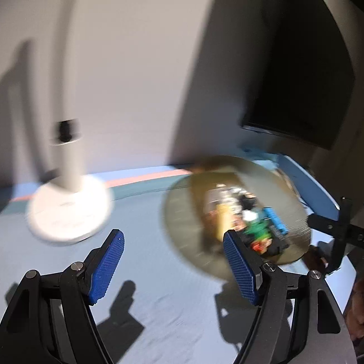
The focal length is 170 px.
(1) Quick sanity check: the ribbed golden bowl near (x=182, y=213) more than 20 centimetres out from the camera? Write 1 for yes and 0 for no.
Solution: 1
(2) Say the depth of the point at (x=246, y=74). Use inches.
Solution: 14 inches
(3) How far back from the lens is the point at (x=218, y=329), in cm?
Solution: 16 centimetres
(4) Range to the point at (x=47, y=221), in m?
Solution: 0.21 metres
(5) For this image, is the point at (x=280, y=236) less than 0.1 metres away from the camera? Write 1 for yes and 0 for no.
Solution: 0
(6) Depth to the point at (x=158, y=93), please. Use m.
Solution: 0.31 metres
